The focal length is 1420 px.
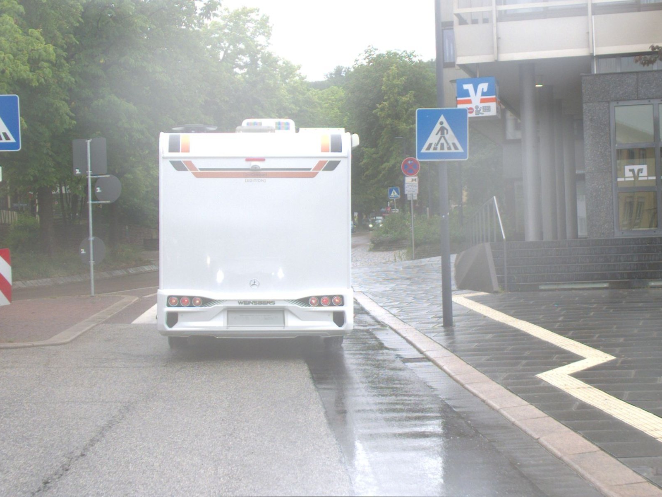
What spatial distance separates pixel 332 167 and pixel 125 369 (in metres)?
3.19

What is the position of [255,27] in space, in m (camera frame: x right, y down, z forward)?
(-3.81, -10.97, 70.97)

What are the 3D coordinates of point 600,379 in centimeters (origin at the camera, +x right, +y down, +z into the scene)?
(258, 124, 1361)

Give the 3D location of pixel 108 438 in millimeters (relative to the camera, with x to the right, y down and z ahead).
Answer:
(-1636, 1384, 10420)

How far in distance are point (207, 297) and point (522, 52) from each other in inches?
922

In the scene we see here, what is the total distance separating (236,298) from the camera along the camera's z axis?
52.0 feet

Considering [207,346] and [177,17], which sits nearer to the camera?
[207,346]

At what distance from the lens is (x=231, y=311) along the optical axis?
1581 cm

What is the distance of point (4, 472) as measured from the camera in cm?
887

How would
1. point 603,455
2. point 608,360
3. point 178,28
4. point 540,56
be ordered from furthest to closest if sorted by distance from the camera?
point 178,28
point 540,56
point 608,360
point 603,455

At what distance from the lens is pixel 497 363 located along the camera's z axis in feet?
50.0

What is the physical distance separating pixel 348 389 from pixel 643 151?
22.0 m

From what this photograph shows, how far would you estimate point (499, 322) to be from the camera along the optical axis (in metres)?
20.2

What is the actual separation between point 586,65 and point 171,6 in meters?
12.1

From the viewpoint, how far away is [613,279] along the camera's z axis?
26.4m

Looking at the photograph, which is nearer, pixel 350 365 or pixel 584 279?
pixel 350 365

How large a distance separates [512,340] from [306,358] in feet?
8.64

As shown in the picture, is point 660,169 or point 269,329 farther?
point 660,169

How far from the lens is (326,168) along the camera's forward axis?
52.1 feet

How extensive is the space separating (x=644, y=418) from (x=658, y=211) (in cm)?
2306

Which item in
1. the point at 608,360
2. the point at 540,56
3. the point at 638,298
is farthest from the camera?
the point at 540,56

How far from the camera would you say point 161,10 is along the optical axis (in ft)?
145

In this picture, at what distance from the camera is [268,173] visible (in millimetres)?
15866
